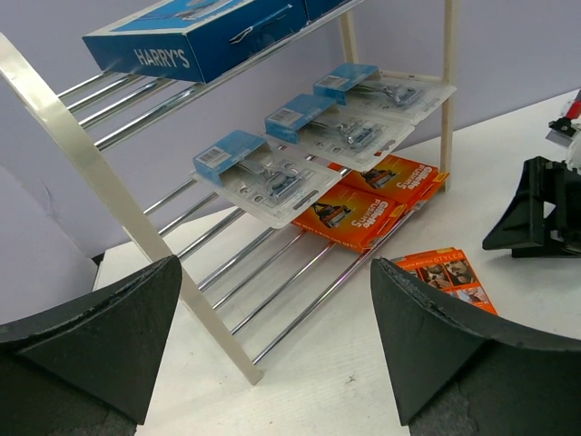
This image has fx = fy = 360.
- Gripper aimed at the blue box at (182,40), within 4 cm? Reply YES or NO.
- NO
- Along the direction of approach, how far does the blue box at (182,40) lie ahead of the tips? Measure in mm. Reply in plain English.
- The blue box at (182,40) lies ahead of the gripper tips, along the gripper axis, by 155 mm.
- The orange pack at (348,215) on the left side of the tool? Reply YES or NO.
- NO
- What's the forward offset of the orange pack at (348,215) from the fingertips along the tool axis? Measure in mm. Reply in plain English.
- For the fingertips to be even with the orange pack at (348,215), the arm must advance 278 mm.
